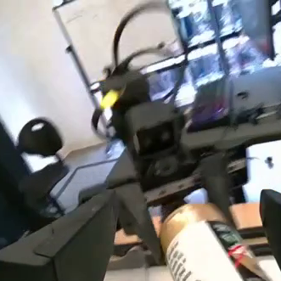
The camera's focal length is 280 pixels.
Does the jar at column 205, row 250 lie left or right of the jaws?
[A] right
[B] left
A
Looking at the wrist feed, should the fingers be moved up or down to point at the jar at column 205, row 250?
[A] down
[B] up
A
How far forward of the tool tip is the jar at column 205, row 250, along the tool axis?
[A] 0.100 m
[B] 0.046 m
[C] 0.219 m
B
